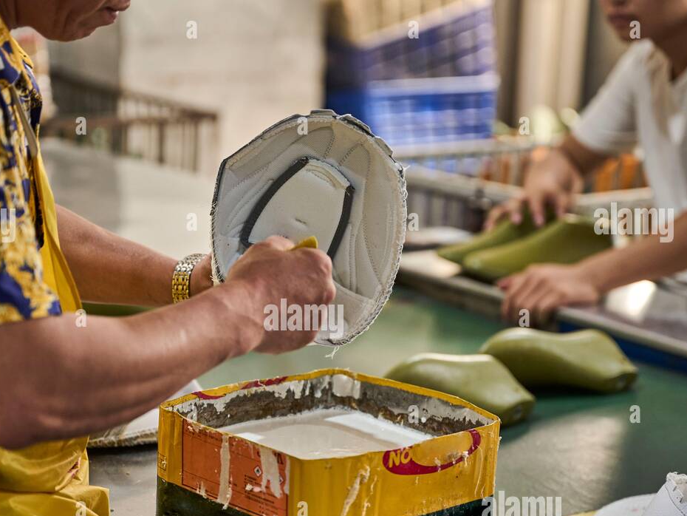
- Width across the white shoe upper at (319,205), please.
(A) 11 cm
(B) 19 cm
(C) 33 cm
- B
